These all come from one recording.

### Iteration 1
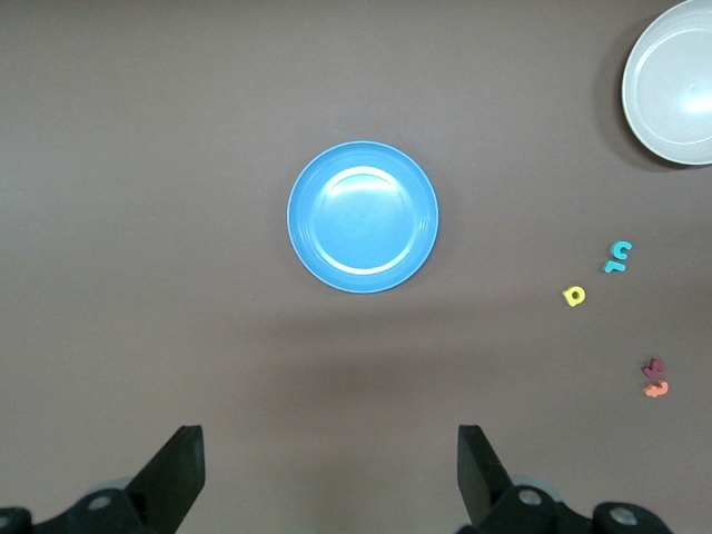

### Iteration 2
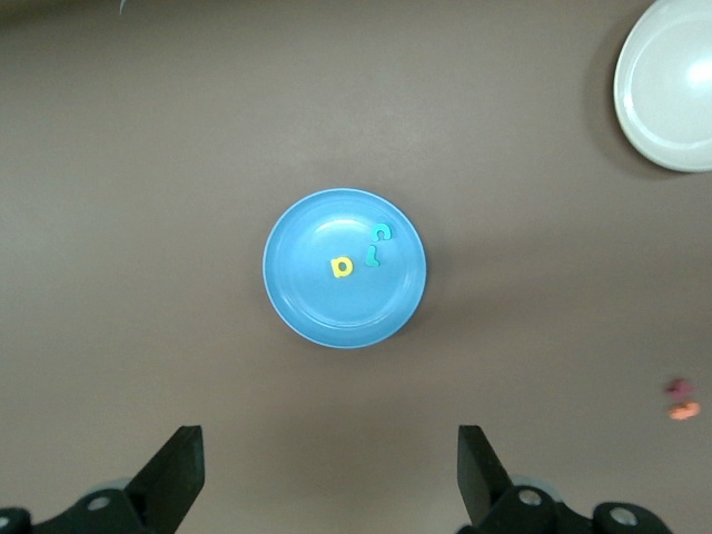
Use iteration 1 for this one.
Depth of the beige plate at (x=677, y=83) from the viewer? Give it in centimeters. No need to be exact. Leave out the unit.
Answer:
55
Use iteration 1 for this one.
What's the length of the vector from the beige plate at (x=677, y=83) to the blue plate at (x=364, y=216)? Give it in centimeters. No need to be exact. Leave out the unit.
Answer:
44
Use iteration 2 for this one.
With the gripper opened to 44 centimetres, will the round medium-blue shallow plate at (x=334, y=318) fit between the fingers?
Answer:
yes
